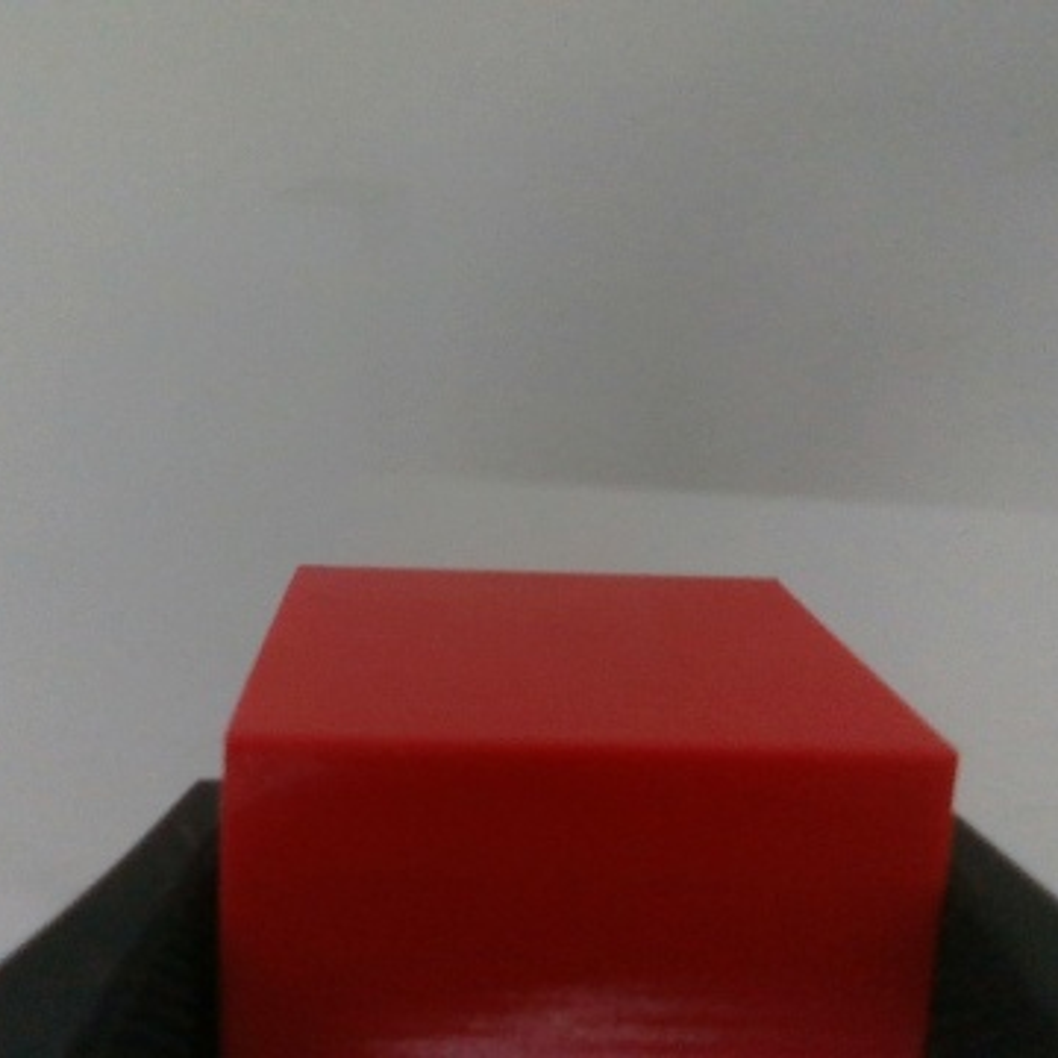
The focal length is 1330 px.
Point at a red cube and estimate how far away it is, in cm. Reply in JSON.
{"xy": [589, 792], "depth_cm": 9.9}
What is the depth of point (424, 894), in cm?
10.0
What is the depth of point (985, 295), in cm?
20.8
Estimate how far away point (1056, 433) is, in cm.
20.8
